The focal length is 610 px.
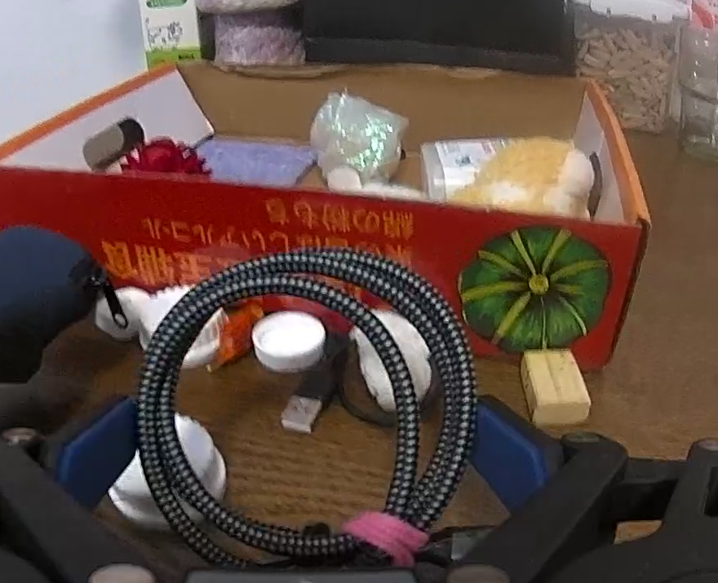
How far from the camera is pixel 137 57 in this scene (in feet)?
2.621

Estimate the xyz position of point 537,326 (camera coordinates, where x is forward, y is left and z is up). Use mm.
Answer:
(239, -72, -15)

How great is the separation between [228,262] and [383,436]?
10.4 centimetres

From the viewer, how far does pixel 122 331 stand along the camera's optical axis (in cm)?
26.4

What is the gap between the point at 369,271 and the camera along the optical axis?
0.141 meters

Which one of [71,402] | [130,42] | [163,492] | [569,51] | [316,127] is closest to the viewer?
[163,492]

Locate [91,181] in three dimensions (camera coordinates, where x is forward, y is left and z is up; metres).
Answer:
(0.258, 0.123, 0.050)

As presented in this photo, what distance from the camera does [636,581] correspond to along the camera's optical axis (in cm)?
5.5

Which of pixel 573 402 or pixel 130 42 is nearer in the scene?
pixel 573 402

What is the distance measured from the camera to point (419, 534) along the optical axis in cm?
12.4

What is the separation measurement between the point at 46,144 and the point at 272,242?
0.185 metres

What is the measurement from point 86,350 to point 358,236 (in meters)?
0.137

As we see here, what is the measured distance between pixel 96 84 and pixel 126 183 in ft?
2.368

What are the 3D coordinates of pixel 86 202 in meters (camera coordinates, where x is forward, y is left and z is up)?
(0.266, 0.129, 0.042)

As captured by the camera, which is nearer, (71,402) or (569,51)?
(71,402)

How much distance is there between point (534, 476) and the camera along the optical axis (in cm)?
10.6

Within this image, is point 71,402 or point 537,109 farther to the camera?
point 537,109

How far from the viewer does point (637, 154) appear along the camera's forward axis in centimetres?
47.2

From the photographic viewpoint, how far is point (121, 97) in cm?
39.6

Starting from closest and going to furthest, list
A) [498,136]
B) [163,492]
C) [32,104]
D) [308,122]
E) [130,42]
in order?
[163,492]
[498,136]
[308,122]
[130,42]
[32,104]

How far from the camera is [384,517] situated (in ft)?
0.413

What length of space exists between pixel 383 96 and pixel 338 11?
18.3cm

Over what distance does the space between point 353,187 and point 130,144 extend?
20.2 centimetres
